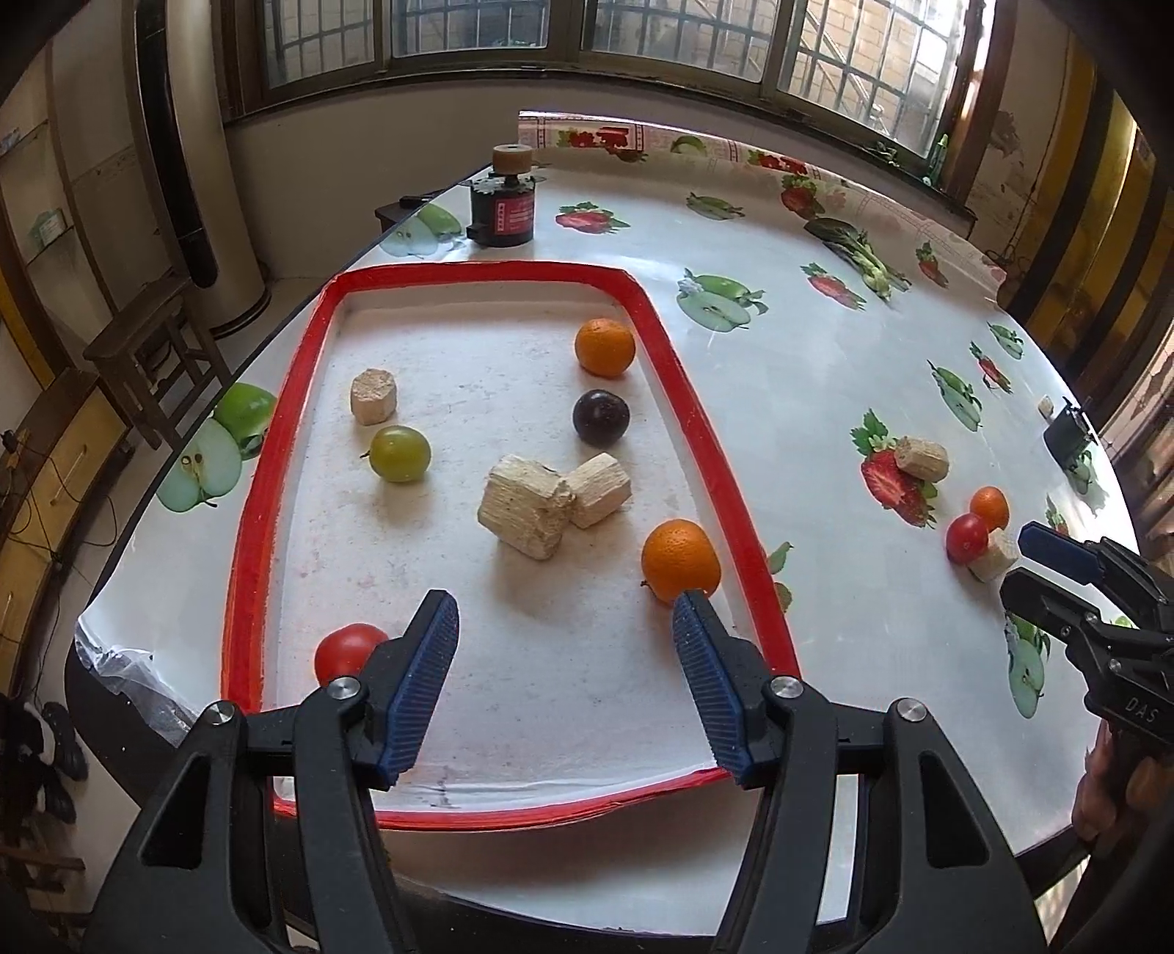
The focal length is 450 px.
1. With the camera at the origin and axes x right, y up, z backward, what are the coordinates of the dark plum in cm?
[1.8, 3.1, -21.5]
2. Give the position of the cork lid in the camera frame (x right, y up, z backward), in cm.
[-4.1, 26.4, -30.0]
